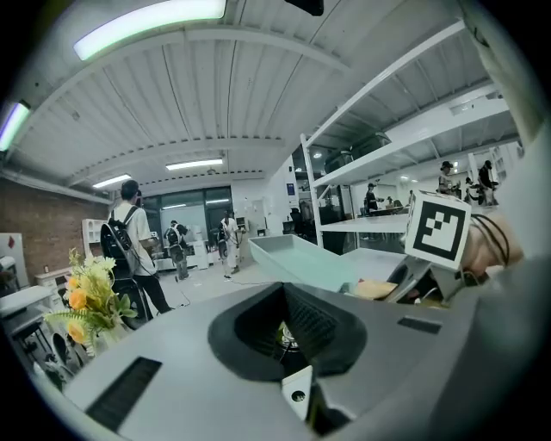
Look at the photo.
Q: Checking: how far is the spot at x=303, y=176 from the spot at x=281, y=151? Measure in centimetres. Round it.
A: distance from the spot at x=303, y=176 to the spot at x=281, y=151 is roughly 232 cm
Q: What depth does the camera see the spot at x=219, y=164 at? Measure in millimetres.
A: In this image, the depth of the spot at x=219, y=164 is roughly 3237 mm.
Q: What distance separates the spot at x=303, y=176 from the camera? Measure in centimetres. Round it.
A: Measured from the camera, the spot at x=303, y=176 is 499 cm away.
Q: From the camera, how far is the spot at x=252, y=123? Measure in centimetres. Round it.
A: The range from the camera to the spot at x=252, y=123 is 197 cm.
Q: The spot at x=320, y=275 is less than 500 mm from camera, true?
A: Yes
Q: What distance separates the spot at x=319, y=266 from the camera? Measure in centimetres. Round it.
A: From the lens, the spot at x=319, y=266 is about 31 cm away.
